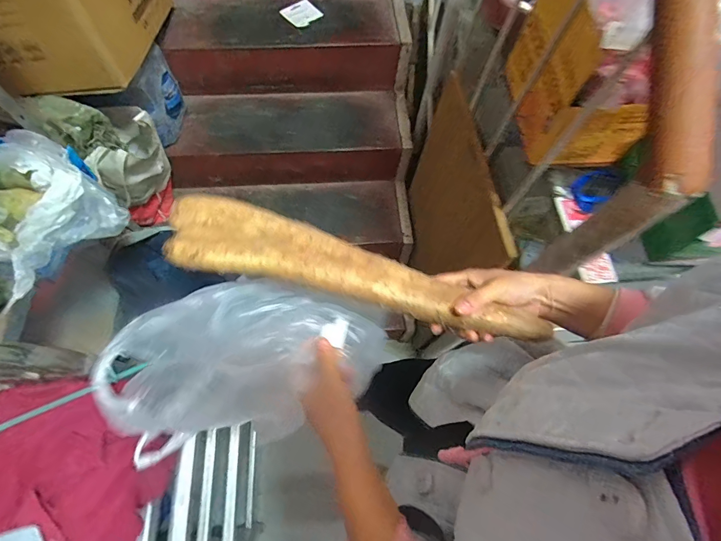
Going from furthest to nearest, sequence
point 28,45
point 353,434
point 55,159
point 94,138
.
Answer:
point 94,138
point 28,45
point 55,159
point 353,434

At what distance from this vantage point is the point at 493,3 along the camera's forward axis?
0.660 meters

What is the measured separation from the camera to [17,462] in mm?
352

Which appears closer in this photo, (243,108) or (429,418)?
(429,418)

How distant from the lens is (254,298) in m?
0.450

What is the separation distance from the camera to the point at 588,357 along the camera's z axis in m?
0.255

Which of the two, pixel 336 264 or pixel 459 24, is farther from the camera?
pixel 459 24

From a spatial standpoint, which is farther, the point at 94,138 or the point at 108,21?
the point at 94,138

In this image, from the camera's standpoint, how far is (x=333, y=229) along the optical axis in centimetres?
125.1

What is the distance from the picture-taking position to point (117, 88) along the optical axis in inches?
30.64

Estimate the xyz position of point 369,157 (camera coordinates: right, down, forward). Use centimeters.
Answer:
(2.7, -34.6, 111.9)

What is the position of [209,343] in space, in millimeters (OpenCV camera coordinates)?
(-161, 78, 383)

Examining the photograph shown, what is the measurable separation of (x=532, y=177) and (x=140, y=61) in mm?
902

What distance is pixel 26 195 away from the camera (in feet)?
1.954

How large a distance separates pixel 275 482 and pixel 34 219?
96.1 cm

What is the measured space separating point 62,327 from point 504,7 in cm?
124.1

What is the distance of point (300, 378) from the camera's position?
1.191 feet

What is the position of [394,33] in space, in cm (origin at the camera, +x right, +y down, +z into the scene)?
(9.2, -66.3, 102.3)

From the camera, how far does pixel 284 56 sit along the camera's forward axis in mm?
1087

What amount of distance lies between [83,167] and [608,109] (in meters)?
0.864

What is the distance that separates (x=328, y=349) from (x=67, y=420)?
0.963 ft

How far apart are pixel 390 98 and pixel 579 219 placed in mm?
761

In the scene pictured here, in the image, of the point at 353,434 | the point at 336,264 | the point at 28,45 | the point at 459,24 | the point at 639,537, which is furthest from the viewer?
the point at 459,24
